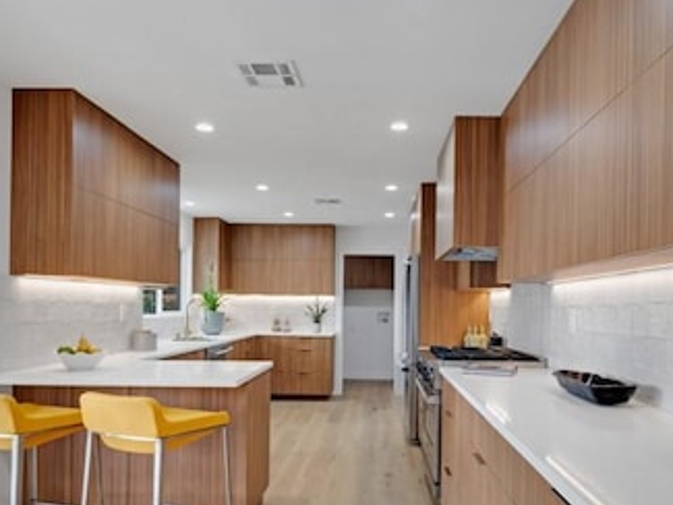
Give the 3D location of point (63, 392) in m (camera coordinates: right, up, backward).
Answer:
(-1.51, -0.79, -3.17)

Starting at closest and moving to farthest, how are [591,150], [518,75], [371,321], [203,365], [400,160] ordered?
[591,150]
[518,75]
[203,365]
[400,160]
[371,321]

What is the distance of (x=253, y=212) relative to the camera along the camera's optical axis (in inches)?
295

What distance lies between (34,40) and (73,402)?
6.00 ft

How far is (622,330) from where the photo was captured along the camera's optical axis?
2284 mm

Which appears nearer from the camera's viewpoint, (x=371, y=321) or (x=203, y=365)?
(x=203, y=365)

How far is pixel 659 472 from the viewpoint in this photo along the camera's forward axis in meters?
1.18

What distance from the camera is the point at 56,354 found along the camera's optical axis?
359 cm

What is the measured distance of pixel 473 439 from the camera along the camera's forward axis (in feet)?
7.63

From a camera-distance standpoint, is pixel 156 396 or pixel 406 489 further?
pixel 406 489

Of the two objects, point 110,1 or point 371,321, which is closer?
point 110,1

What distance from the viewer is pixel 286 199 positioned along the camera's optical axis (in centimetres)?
653

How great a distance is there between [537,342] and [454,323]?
1533mm

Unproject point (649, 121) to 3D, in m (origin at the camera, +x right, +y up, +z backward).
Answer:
(0.84, 0.35, -1.51)

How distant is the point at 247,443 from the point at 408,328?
2.49 meters

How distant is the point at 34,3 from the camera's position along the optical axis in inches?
94.1

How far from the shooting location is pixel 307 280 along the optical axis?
27.3ft

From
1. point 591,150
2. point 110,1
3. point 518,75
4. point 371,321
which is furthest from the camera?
point 371,321

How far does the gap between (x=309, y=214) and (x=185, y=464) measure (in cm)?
474

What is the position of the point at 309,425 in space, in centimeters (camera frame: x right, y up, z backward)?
(-28, -188, -600)

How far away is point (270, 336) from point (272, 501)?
436 centimetres

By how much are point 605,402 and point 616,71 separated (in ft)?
3.76

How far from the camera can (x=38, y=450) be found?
127 inches
